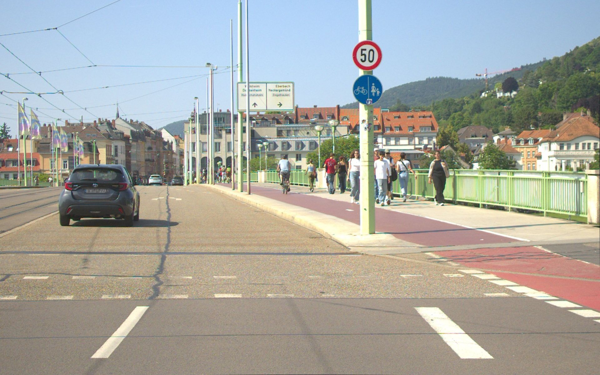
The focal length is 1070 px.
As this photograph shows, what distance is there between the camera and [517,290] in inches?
506

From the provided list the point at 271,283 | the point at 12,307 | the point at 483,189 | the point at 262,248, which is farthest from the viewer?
the point at 483,189

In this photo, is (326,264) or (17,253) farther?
(17,253)

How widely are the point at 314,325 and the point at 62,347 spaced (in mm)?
2391

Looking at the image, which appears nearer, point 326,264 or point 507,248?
point 326,264

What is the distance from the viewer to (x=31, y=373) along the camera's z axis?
766cm

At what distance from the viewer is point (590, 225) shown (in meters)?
21.0

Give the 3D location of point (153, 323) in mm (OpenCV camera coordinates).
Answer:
(-1339, 1288, 9936)

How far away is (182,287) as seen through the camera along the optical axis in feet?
41.6

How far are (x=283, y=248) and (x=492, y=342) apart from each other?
9.48 metres

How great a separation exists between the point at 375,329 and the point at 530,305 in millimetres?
2643

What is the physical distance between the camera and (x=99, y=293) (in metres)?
12.2

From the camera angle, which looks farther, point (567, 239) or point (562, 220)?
point (562, 220)

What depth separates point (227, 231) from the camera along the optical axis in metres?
22.6

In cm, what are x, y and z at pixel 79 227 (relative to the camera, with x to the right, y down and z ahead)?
(-468, 93, 2291)

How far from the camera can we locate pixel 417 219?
23651mm

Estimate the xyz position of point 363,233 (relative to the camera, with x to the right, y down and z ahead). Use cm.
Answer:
(126, 94, 2046)

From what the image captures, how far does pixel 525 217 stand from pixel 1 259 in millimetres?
12133

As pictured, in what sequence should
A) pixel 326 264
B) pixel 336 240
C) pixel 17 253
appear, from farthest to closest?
1. pixel 336 240
2. pixel 17 253
3. pixel 326 264

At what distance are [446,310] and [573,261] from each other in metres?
5.45

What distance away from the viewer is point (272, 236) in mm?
20975

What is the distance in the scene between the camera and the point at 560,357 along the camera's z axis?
27.8 feet

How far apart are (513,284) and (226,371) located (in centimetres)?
650
